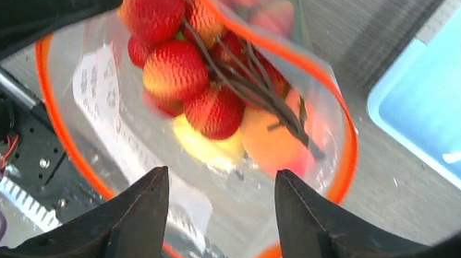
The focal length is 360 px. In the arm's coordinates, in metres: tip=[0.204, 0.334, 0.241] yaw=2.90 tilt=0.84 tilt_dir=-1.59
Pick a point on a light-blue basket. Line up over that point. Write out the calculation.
Light-blue basket: pixel (449, 99)
Where the gripper would land: (259, 148)
Offset right in the image ~ 0.157 m
Offset up in the image ~ 0.036 m
Image right, in the arm's axes = (cos(yaw), sin(yaw)) = (cos(2.90), sin(2.90)) = (-0.971, 0.239)
Image up, in the arm's axes = (-sin(yaw), cos(yaw)) = (-0.239, -0.971)
Move = offset right * image right + offset up * image up = 0.157 * (-0.971, 0.239) + 0.036 * (-0.239, -0.971) = (-0.161, 0.003) m
New position = tip + move = (0.204, 0.334) + (-0.161, 0.003) = (0.043, 0.337) m
Length of the move = sqrt((-0.161)**2 + 0.003**2) = 0.161 m
Already lined up (within 0.02 m)? 0.161 >= 0.02, so no
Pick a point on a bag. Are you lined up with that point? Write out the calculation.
Bag: pixel (199, 79)
Where the gripper would land: (259, 148)
Offset right in the image ~ -0.026 m
Offset up in the image ~ 0.044 m
Image right, in the arm's axes = (cos(yaw), sin(yaw)) = (cos(2.90), sin(2.90)) = (-0.971, 0.239)
Image up, in the arm's axes = (-sin(yaw), cos(yaw)) = (-0.239, -0.971)
Move = offset right * image right + offset up * image up = -0.026 * (-0.971, 0.239) + 0.044 * (-0.239, -0.971) = (0.015, -0.049) m
New position = tip + move = (0.204, 0.334) + (0.015, -0.049) = (0.219, 0.285) m
Length of the move = sqrt(0.015**2 + (-0.049)**2) = 0.051 m
Lined up (within 0.02 m)? 0.051 >= 0.02, so no
